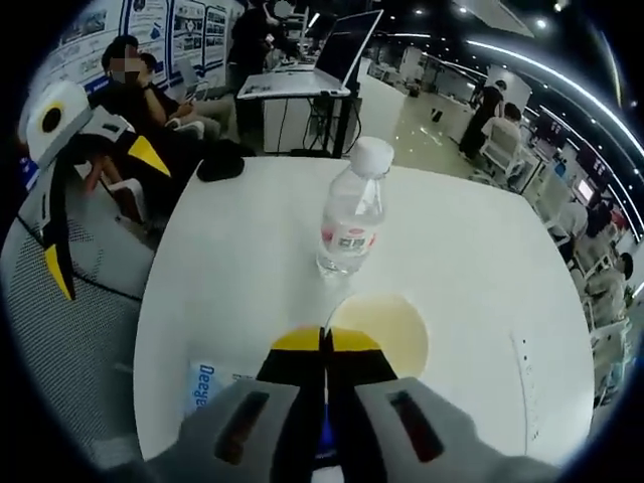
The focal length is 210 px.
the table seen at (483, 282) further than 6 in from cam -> yep
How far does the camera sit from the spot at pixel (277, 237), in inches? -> approx. 12 in
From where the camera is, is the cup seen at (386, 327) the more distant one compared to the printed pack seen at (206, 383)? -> nope
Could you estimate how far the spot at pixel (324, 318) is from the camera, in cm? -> approx. 24 cm
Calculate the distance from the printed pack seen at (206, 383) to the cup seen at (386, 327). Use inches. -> approx. 7 in
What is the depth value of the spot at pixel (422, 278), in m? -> approx. 0.29 m
